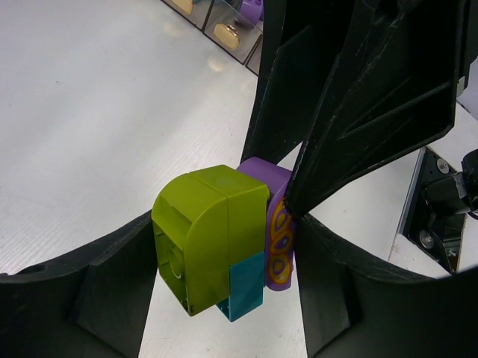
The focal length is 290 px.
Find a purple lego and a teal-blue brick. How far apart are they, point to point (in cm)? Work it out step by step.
Purple lego: pixel (281, 225), depth ≈ 12.6 cm
Teal-blue brick: pixel (246, 279), depth ≈ 12.5 cm
Difference across the image ≈ 2.7 cm
Depth difference = 12.6 − 12.5 = 0.1 cm
Straight-line distance = √(difference across the image² + depth difference²) = √(2.7² + 0.1²) = 2.7 cm
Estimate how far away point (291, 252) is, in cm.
13.6
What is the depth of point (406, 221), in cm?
45.1
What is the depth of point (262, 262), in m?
0.127
